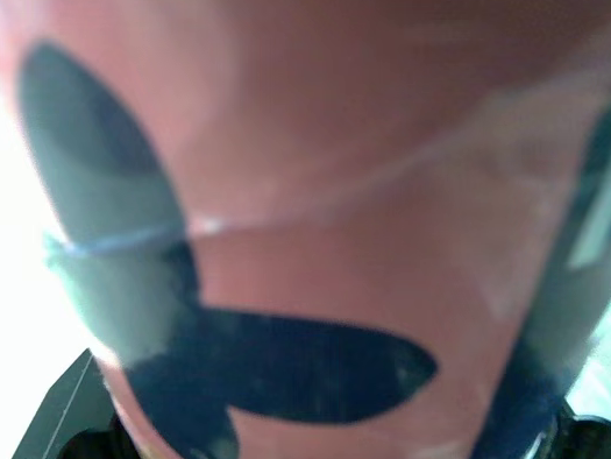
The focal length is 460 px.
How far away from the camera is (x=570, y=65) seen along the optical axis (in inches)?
1.74

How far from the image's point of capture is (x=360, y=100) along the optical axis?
0.042 metres

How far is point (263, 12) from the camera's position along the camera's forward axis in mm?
39

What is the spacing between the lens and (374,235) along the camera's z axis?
0.047m

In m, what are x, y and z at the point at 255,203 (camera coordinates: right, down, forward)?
(-0.005, -0.003, 0.045)

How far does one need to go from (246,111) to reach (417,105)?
0.62 inches

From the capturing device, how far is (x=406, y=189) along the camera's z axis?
0.149 ft

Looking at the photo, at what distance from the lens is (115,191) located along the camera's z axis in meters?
0.049

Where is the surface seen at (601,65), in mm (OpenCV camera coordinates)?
(28, -16, 45)

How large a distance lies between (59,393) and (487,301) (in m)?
0.059

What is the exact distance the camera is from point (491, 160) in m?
0.046

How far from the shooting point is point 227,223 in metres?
0.046

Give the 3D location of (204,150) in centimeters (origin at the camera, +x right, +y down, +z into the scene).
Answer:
(-1.0, -0.8, 4.4)

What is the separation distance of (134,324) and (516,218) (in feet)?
0.149

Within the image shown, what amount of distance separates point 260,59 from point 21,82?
1.04 inches

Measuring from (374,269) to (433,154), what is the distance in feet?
0.042

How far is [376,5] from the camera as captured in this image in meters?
0.039

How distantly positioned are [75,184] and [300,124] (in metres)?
0.027
